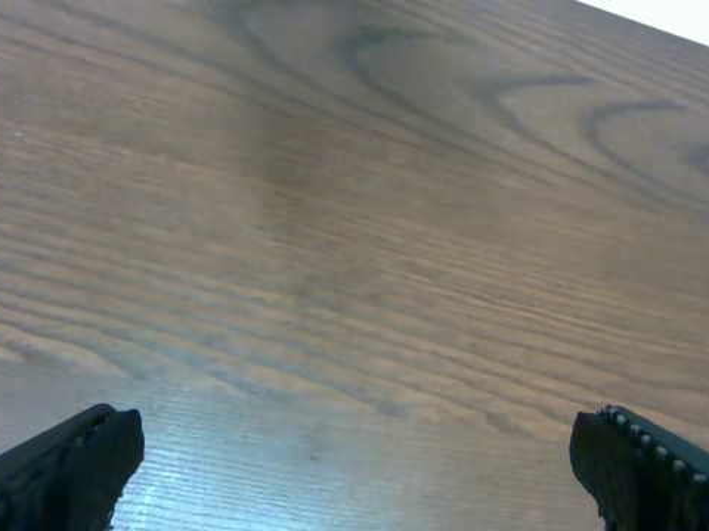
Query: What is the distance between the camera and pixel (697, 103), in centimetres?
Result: 40.6 cm
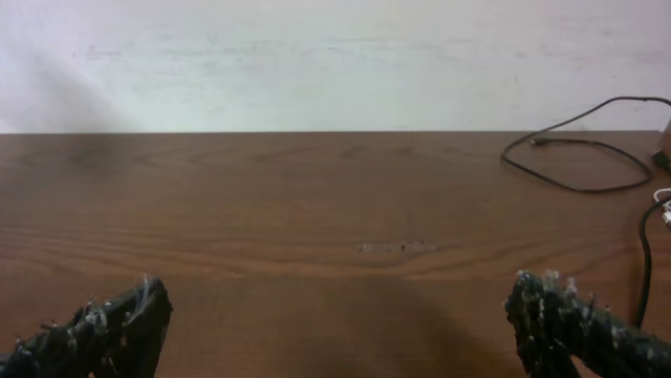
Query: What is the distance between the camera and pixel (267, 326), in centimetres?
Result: 28.1 cm
